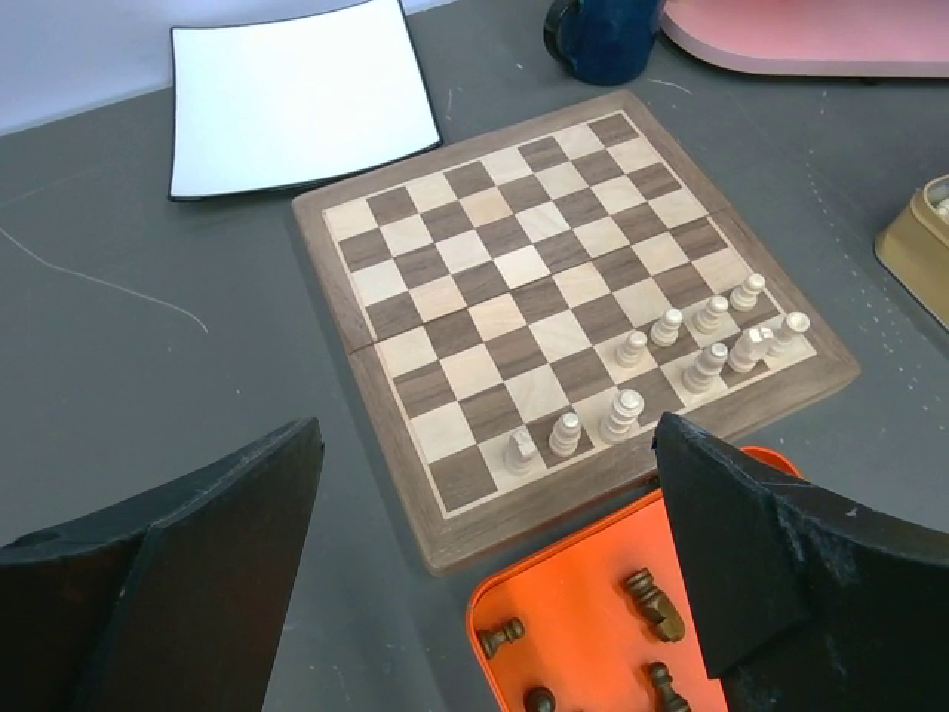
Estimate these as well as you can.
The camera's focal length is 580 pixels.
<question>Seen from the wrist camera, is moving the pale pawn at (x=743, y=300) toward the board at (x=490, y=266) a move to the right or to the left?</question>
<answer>left</answer>
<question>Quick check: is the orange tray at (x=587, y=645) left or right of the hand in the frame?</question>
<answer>right</answer>
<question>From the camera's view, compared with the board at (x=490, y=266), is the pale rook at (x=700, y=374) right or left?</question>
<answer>right</answer>
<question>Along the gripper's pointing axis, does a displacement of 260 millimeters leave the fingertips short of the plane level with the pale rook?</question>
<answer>nope</answer>
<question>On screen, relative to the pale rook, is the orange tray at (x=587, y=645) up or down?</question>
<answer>down</answer>
